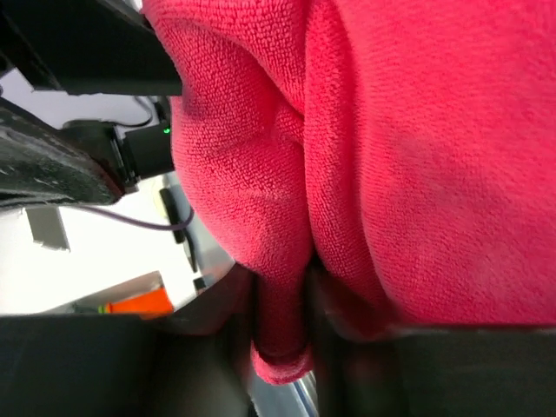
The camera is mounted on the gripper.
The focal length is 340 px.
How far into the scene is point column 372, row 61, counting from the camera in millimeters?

Around 85 millimetres

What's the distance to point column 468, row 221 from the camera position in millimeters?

Around 85 millimetres

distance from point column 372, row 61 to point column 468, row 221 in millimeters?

Around 47 millimetres

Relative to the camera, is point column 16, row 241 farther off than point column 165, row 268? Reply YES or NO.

NO

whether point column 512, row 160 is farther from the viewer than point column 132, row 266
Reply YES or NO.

NO

